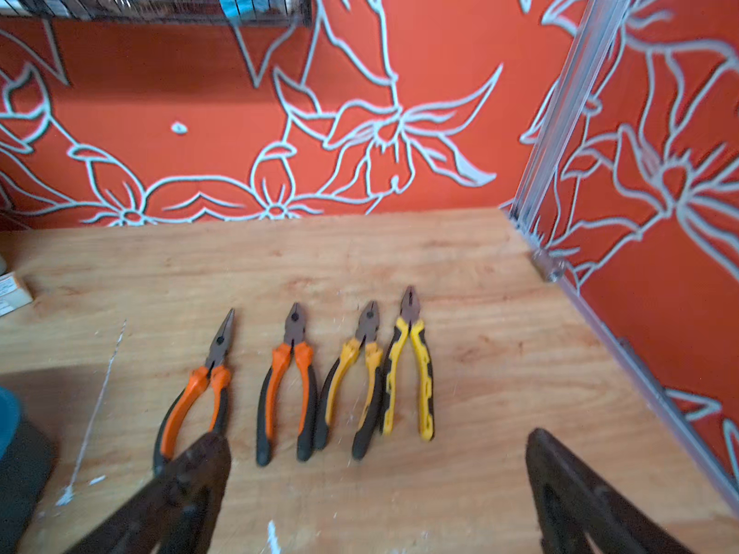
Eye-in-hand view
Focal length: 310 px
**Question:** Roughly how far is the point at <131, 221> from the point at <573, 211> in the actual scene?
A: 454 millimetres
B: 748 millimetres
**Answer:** B

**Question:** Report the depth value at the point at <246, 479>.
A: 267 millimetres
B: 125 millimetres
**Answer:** A

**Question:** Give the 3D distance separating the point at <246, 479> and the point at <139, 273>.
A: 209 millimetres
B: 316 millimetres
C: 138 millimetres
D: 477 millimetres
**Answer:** B

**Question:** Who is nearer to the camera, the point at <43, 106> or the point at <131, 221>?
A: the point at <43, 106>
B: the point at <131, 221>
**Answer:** A

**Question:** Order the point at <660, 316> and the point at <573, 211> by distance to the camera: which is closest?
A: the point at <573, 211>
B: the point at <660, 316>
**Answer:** B

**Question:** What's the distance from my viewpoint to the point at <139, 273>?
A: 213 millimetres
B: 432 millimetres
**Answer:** B

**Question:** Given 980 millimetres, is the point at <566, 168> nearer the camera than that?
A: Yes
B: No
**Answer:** A

